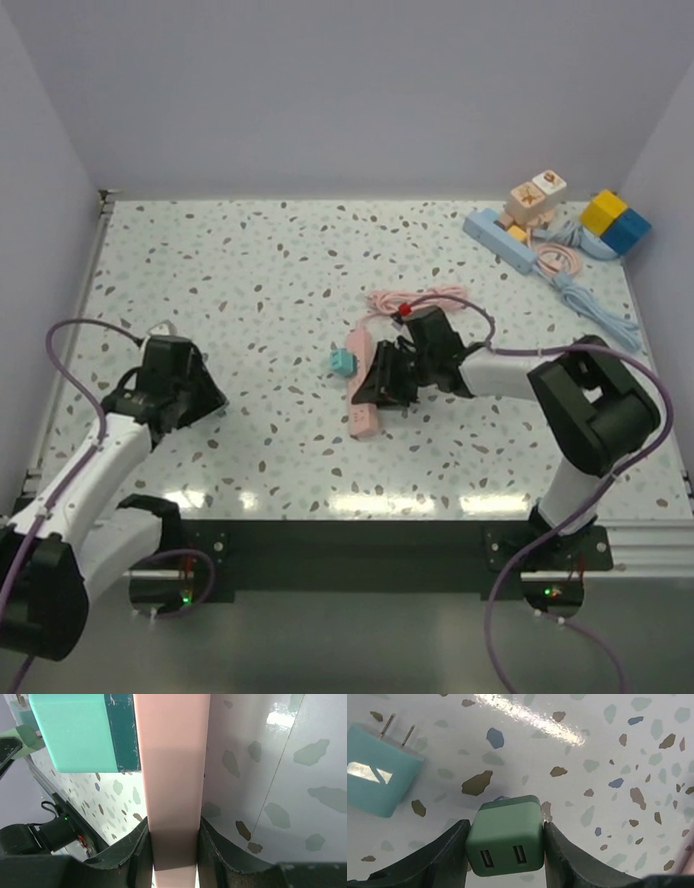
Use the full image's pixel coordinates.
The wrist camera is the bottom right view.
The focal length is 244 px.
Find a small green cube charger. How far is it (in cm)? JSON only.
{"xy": [505, 830], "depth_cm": 12.4}
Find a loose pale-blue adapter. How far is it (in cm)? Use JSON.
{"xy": [369, 768], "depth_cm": 13.7}
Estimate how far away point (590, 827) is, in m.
0.228
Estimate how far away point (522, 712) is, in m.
0.180
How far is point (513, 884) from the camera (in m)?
0.219
